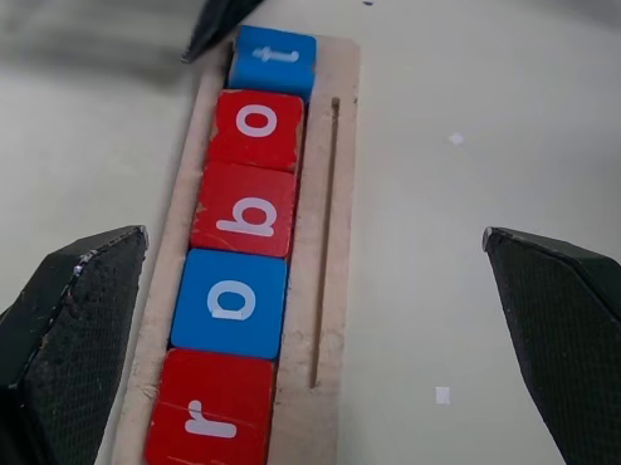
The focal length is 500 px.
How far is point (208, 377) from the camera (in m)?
0.14
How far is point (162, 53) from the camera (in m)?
0.20
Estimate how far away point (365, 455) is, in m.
0.14
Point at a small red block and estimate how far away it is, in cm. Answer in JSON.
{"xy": [211, 416], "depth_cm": 13.3}
